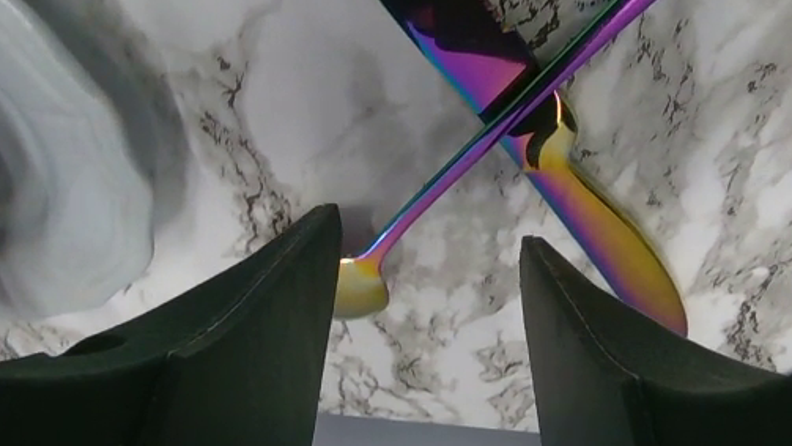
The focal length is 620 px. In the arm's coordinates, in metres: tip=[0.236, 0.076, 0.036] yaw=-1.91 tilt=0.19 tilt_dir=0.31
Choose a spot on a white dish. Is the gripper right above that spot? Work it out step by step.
White dish: pixel (71, 199)
Going straight down, the gripper lands at: (436, 187)
Gap right in the picture ≈ -0.093 m
Gap up in the picture ≈ 0.003 m
Picture right, in the arm's axes = (cos(yaw), sin(yaw)) = (cos(-1.91), sin(-1.91)) = (-0.333, -0.943)
Picture up, in the arm's axes = (-sin(yaw), cos(yaw)) = (0.943, -0.333)
Move = gap right × picture right + gap up × picture up = -0.093 × (-0.333, -0.943) + 0.003 × (0.943, -0.333) = (0.034, 0.087) m
Goal = tip + move = (0.236, 0.076) + (0.034, 0.087) = (0.270, 0.163) m
Length of the move = √(0.034² + 0.087²) = 0.093 m
Lined up (within 0.02 m)? 0.093 ≥ 0.02, so no
